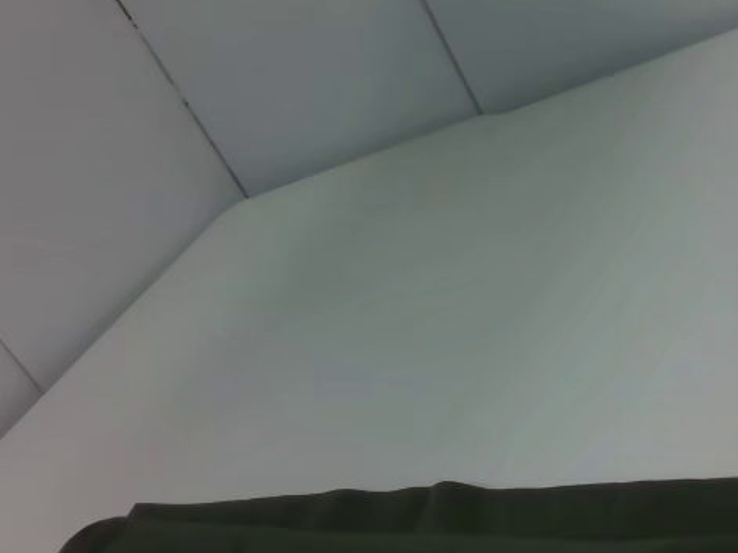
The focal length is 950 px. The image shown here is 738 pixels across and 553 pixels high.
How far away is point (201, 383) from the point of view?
801 millimetres

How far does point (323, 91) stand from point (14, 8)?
33.6 centimetres

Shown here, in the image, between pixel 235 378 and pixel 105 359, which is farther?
pixel 105 359

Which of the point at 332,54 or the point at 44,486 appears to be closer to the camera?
the point at 44,486

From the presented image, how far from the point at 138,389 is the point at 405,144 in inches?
16.13

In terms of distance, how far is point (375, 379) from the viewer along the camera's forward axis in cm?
64.2

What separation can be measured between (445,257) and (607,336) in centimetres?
23.2

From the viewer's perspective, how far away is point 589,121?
838 millimetres

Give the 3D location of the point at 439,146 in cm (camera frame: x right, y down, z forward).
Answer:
(7.5, -13.9, 100.8)

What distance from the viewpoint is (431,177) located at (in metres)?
0.931

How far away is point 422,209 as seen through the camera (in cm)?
87.4

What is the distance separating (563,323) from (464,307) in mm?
100

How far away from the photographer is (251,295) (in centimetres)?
91.8

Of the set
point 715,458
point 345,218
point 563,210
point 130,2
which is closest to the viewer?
point 715,458

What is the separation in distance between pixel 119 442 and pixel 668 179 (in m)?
0.477

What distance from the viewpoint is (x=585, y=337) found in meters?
0.550

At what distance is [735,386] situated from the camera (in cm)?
44.6

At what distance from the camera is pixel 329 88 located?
42.50 inches

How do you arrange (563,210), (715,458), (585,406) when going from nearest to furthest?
(715,458) < (585,406) < (563,210)

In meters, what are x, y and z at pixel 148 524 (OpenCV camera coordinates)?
(-0.144, 0.162, 0.641)

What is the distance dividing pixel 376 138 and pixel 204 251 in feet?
0.803

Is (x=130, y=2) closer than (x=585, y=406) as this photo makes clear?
No

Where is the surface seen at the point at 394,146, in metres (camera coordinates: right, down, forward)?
(0.029, -0.150, 1.091)
